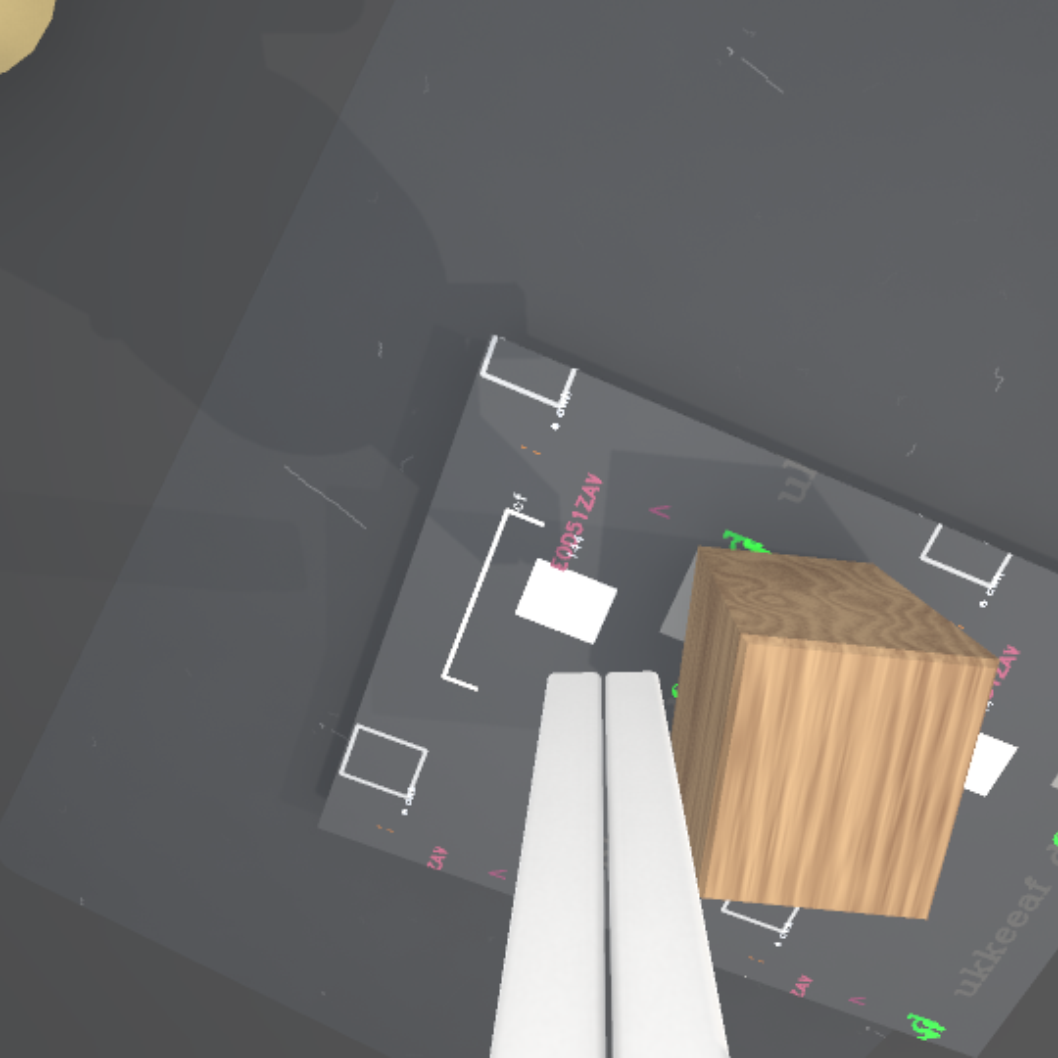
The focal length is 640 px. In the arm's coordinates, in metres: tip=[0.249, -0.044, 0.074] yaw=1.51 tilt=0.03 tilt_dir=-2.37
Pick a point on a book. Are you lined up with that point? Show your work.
Book: at (608, 584)
Going straight down, the gripper lands at: (606, 609)
Error right in the image: about 0.001 m
Error up in the image: about 0.008 m
Image right, in the arm's axes = (cos(yaw), sin(yaw)) = (cos(1.51), sin(1.51)) = (0.061, 0.998)
Image up, in the arm's axes = (-sin(yaw), cos(yaw)) = (-0.998, 0.061)
Move = error right * image right + error up * image up = 0.001 * (0.061, 0.998) + 0.008 * (-0.998, 0.061) = (-0.008, 0.001) m
Target = tip + move = (0.249, -0.044) + (-0.008, 0.001) = (0.241, -0.043) m
Length of the move = sqrt((-0.008)^2 + 0.001^2) = 0.008 m
Lined up (within 0.02 m)? 0.008 < 0.02, so yes
